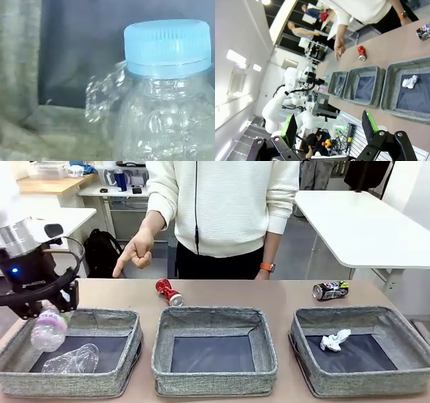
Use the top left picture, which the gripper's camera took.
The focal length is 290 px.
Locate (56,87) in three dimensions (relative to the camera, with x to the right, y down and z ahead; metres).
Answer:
(-0.054, 0.007, 0.302)

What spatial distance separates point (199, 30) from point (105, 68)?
20.0 cm

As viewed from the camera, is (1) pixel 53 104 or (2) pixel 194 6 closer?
(2) pixel 194 6

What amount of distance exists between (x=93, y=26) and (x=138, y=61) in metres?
0.186

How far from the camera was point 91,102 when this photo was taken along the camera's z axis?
0.272 m

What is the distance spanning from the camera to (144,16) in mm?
270

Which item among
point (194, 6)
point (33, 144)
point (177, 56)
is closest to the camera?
point (177, 56)

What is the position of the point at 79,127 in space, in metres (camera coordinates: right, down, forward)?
(-0.031, 0.050, 0.309)

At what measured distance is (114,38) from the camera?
0.918 ft

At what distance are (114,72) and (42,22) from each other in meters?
0.087

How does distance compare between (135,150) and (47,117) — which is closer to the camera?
(135,150)

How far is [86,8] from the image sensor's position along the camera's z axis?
10.72 inches

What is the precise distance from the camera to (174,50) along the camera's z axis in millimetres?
93

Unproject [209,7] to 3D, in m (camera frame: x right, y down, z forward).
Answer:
(0.095, -0.071, 0.260)

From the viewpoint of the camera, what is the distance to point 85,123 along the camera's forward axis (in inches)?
11.94

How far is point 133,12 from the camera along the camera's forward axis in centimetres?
26.9

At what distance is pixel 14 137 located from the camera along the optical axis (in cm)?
28.6

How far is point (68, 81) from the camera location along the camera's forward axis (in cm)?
29.9

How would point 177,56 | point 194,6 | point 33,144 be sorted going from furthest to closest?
point 33,144 → point 194,6 → point 177,56

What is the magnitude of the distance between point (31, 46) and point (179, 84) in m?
0.218

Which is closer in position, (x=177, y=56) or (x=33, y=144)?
(x=177, y=56)

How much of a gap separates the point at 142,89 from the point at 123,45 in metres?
0.183
